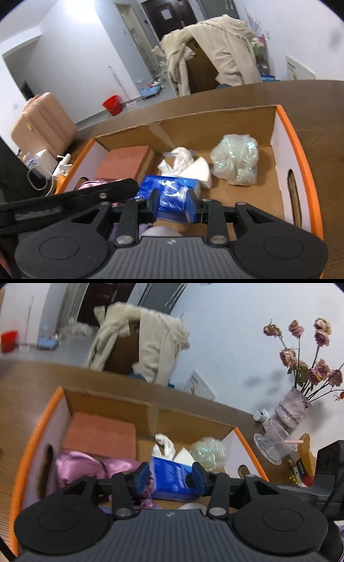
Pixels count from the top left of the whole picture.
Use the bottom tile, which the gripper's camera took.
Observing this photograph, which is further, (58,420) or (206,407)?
(206,407)

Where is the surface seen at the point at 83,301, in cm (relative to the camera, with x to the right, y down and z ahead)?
(-219.7, -314.0, 264.3)

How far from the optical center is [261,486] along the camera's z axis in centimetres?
8.2

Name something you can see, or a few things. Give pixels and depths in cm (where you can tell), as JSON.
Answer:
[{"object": "folded salmon towel", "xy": [101, 435], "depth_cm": 20.1}, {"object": "blue tissue pack", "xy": [172, 478], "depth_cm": 20.8}, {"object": "glass dish", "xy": [273, 448]}, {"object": "orange-rimmed cardboard box", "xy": [38, 433], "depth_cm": 11.8}]

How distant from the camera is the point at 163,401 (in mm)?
410

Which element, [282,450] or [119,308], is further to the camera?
[119,308]

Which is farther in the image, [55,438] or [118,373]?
[118,373]

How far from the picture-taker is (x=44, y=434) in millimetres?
130

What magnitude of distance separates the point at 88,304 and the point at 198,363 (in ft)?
12.071

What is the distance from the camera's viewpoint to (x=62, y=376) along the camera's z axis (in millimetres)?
301

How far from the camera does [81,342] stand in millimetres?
2304

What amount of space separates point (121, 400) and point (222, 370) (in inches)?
41.12

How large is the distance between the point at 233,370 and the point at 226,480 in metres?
1.061

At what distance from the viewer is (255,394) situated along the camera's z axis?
0.822 metres

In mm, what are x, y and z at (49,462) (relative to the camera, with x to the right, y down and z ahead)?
(-134, 40, 136)

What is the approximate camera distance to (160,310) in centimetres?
217.6

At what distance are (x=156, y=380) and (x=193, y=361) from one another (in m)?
0.707

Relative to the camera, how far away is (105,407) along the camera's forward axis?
22.0cm
